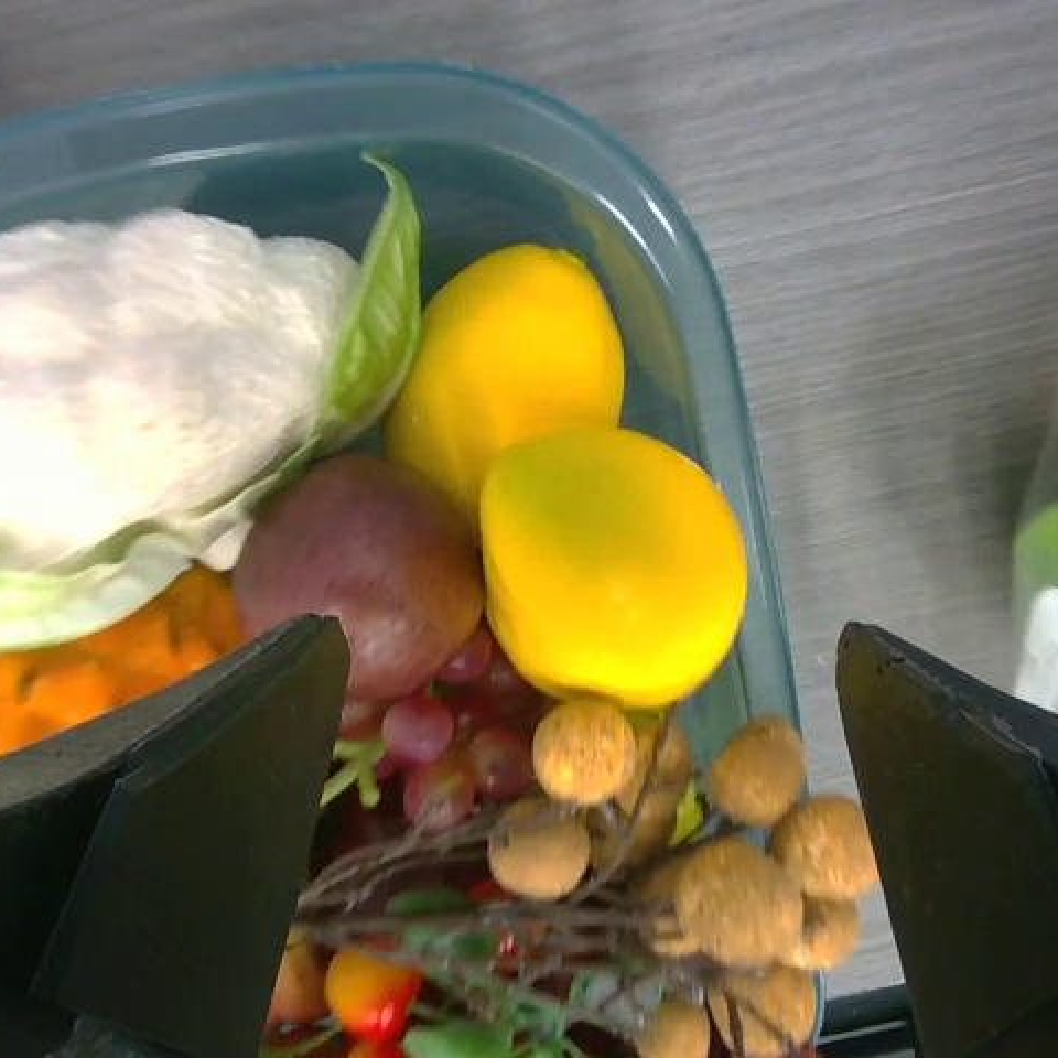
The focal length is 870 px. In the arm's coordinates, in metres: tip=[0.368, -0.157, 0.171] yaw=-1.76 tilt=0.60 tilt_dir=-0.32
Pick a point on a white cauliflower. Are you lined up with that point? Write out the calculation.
White cauliflower: pixel (104, 375)
Spot straight below the gripper: (584, 615)
Offset right in the image ≈ -0.094 m
Offset up in the image ≈ 0.042 m
Image right, in the arm's axes = (cos(yaw), sin(yaw)) = (cos(-1.76), sin(-1.76)) = (-0.188, -0.982)
Image up, in the arm's axes = (-sin(yaw), cos(yaw)) = (0.982, -0.188)
Move = offset right × image right + offset up × image up = -0.094 × (-0.188, -0.982) + 0.042 × (0.982, -0.188) = (0.059, 0.084) m
Goal = tip + move = (0.368, -0.157) + (0.059, 0.084) = (0.427, -0.073) m
Length of the move = √(0.059² + 0.084²) = 0.103 m
Lined up (within 0.02 m)? 0.103 ≥ 0.02, so no
